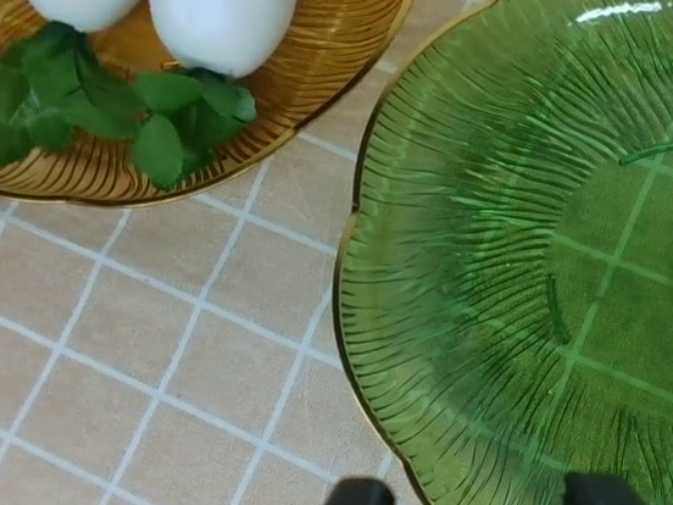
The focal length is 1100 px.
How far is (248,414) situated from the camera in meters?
0.425

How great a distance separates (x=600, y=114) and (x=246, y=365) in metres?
0.166

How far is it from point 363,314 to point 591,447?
0.095 metres

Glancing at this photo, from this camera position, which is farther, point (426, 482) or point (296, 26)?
point (296, 26)

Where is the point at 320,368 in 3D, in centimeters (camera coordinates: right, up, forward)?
(-0.6, -4.4, 42.2)

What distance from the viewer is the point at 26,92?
1.526 feet

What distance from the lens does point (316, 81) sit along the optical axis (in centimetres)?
43.5

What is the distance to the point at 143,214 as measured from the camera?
45.4cm

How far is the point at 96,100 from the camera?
1.449ft

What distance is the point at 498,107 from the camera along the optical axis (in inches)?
16.28

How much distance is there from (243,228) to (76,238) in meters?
0.070

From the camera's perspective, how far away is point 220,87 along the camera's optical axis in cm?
43.3

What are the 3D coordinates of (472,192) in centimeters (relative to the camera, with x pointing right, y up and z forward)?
(5.1, 2.3, 41.7)

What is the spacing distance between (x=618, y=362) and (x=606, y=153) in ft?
0.263

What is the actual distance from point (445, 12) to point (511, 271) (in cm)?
11.2

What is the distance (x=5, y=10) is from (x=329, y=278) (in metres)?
0.191

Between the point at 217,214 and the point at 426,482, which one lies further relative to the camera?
the point at 217,214

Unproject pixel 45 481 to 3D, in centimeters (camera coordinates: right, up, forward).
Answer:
(-11.1, -8.8, 43.8)

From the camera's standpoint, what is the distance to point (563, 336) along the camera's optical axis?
0.401m

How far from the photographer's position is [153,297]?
445 mm
